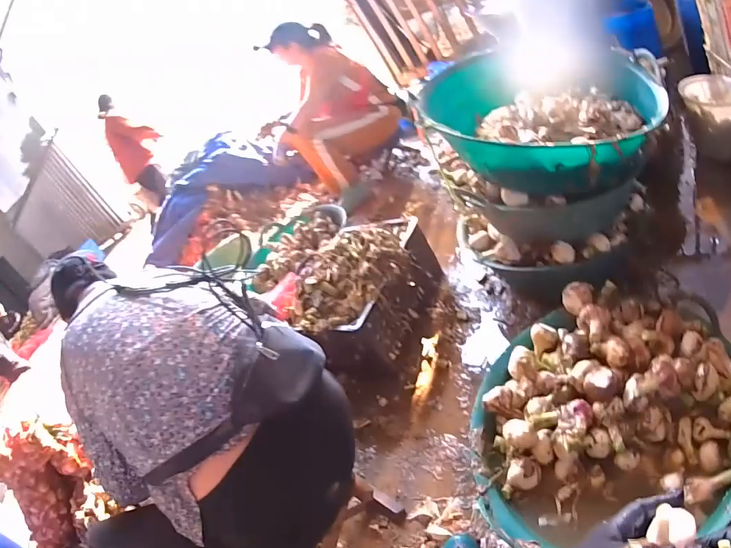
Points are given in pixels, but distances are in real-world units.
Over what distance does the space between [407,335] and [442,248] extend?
16.20 inches

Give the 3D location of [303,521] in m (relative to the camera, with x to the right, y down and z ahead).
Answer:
(-0.111, 0.426, 0.651)

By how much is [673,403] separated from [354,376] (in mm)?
834

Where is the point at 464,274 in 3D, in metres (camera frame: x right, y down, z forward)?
(0.293, -0.002, 1.262)

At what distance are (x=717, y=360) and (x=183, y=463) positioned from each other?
884 mm

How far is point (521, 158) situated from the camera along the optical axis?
70.4 cm

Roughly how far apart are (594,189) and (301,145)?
1334 mm

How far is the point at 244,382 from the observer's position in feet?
2.03

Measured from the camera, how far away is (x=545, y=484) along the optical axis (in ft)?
1.98

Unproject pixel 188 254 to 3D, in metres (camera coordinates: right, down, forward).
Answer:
(-0.999, -0.137, 2.306)

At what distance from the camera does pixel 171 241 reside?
2.33 m

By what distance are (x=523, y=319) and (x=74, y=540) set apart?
1.94 metres

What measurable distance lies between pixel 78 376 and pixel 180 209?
1.93 m

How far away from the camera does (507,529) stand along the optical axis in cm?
53.6

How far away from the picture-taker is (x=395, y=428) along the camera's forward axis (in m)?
1.00

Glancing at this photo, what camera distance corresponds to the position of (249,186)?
2.47 metres

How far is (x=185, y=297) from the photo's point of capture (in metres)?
0.69

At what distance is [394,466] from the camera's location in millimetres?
917
